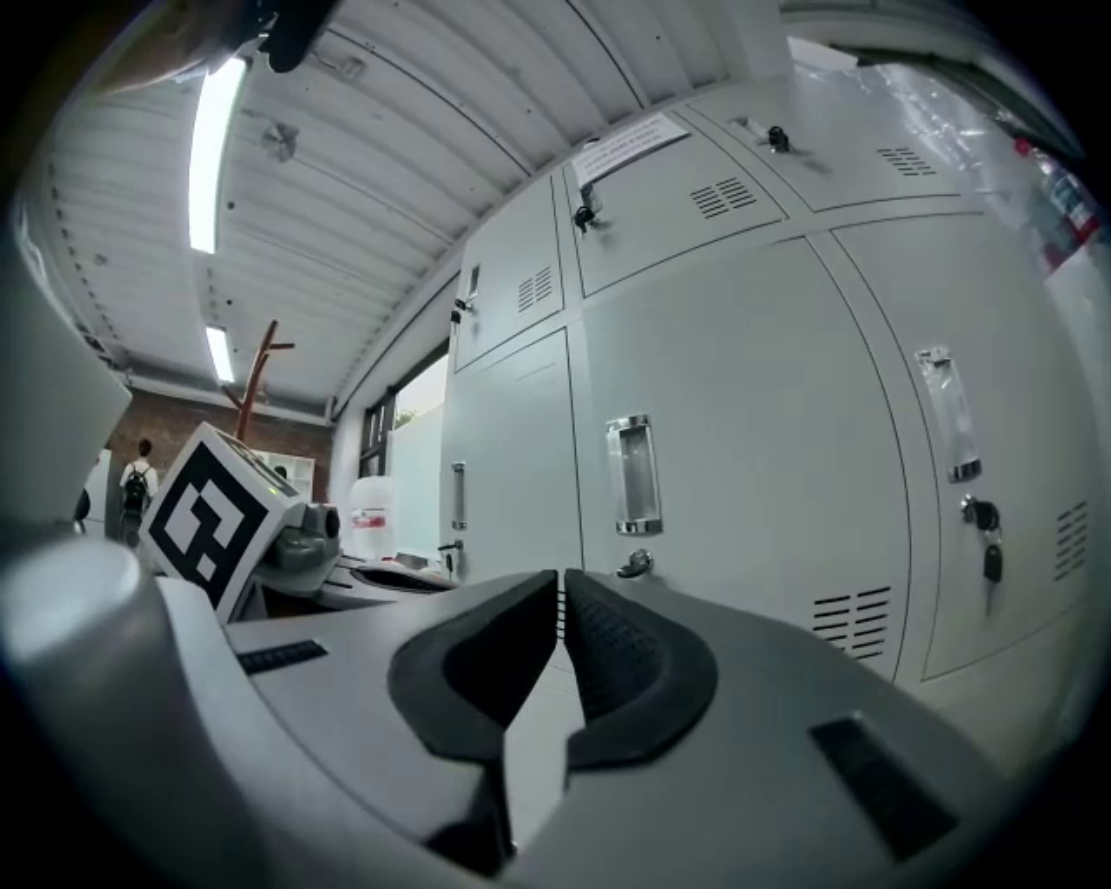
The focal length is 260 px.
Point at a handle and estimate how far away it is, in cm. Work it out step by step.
Pixel: (634, 474)
Opposite edges: (626, 418), (640, 533)
Span in the image = sqrt((640 - 626)**2 + (533 - 418)**2) = 116 px
Physical span ~ 11.0 cm
Distance = focal length * physical span / span in the image = 260 * 11.0 / 116 = 24.7 cm
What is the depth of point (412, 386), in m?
2.54
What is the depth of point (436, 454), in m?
1.88
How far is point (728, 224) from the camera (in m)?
0.21
